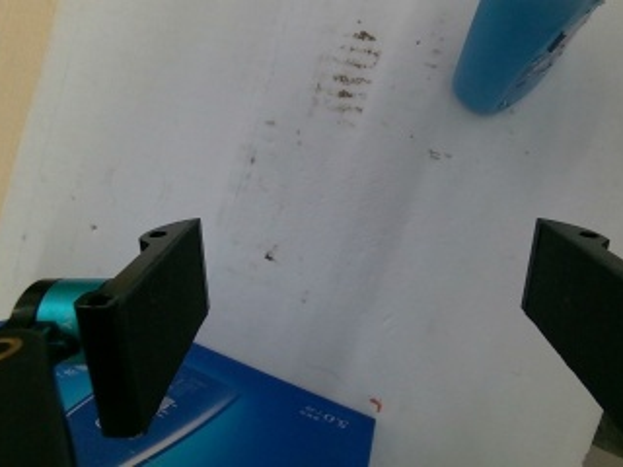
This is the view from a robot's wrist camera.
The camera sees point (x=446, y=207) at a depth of 30.1 centimeters.
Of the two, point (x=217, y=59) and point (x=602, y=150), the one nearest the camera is point (x=602, y=150).
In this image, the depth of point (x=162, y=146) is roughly 35.0 centimeters.
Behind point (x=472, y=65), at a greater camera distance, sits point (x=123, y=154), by 11.5 centimeters.
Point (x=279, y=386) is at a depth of 31.2 centimeters.
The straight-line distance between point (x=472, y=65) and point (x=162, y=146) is 24.2 centimeters.
